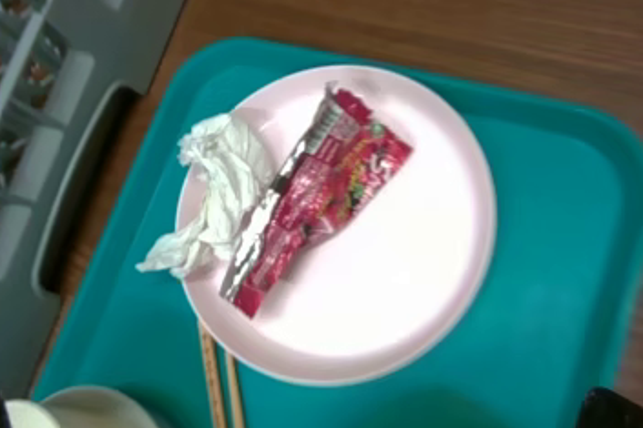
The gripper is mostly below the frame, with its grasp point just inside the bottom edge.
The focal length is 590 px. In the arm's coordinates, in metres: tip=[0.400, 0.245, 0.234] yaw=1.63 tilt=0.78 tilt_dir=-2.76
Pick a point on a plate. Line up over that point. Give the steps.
Plate: pixel (368, 301)
Where the gripper would land: (426, 396)
Error right in the image ≈ -0.028 m
Error up in the image ≈ 0.051 m
Image right, in the arm's axes = (cos(yaw), sin(yaw)) = (cos(1.63), sin(1.63)) = (-0.059, 0.998)
Image up, in the arm's axes = (-sin(yaw), cos(yaw)) = (-0.998, -0.059)
Move = error right * image right + error up * image up = -0.028 * (-0.059, 0.998) + 0.051 * (-0.998, -0.059) = (-0.049, -0.031) m
Goal = tip + move = (0.400, 0.245) + (-0.049, -0.031) = (0.351, 0.214) m
Length of the move = sqrt((-0.049)^2 + (-0.031)^2) = 0.058 m
Lined up already (within 0.02 m)? 0.058 >= 0.02, so no
